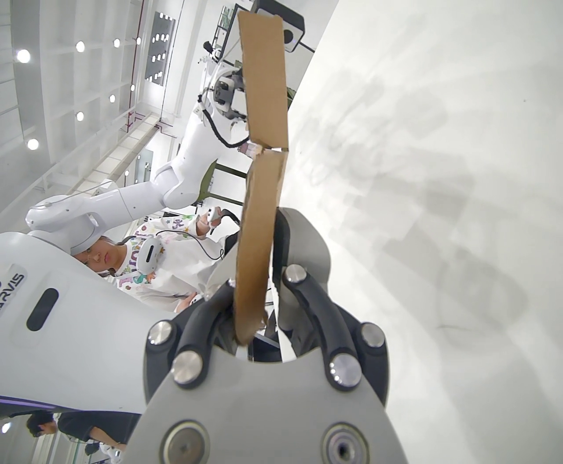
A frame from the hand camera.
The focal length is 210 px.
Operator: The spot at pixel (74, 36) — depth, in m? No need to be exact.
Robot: About 3.26 m.
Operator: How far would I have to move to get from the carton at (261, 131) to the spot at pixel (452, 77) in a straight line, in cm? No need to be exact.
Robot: My estimate is 24 cm.
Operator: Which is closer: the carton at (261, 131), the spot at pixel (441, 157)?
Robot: The carton at (261, 131), by the look of it.
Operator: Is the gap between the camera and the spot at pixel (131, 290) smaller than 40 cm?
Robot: No
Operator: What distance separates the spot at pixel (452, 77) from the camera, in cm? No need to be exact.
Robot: Around 20 cm.
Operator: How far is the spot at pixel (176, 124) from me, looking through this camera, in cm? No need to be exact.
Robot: 574 cm or so.
